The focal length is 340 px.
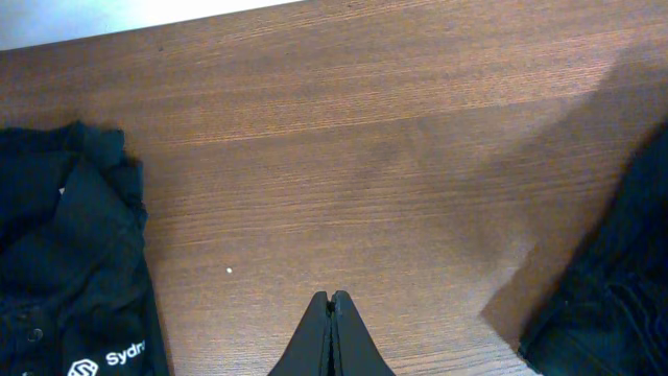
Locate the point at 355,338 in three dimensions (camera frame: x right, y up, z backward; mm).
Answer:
(4, -30, -66)

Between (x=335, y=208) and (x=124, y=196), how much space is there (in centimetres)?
20.7

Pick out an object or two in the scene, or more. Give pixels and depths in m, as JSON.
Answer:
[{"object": "small white logo", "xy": [110, 359], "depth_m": 0.322}]

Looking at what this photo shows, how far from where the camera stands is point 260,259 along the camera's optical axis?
1.175ft

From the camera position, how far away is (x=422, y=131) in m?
0.356

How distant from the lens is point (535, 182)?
0.343m

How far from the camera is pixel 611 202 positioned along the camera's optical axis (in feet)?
1.102

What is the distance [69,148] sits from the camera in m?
0.349

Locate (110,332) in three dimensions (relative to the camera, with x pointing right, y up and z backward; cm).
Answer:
(-22.1, -14.1, -32.9)

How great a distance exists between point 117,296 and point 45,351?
8.7 cm

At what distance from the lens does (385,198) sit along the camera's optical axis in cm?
35.3

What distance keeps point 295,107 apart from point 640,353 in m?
0.379

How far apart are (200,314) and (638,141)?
1.590ft

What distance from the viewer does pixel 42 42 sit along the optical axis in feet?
1.299

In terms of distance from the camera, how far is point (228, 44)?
0.380 meters
